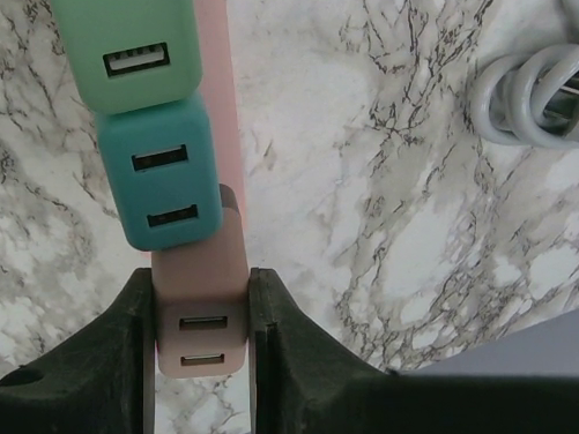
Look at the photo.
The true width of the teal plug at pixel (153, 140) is 24 mm.
